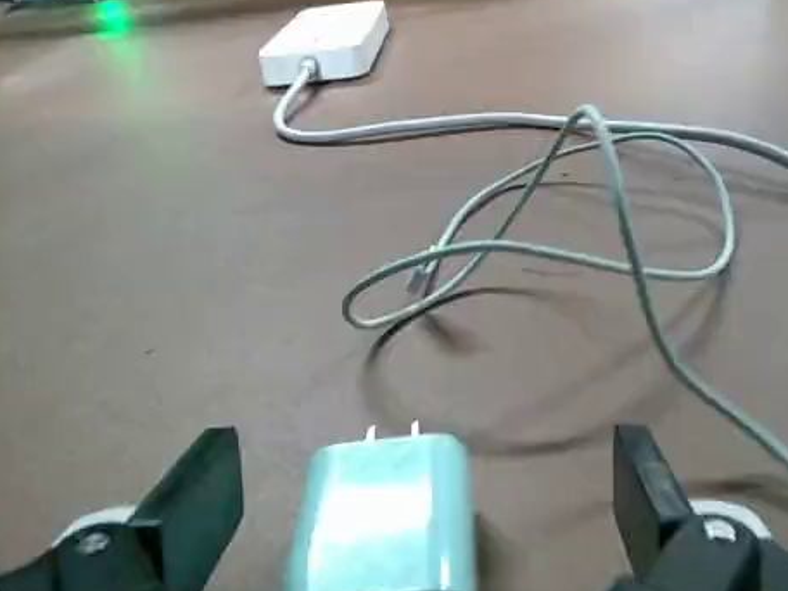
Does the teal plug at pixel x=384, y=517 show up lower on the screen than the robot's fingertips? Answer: yes
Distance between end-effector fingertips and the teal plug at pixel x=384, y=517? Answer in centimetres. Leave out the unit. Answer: 2.1
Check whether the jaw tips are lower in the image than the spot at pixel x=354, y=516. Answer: no
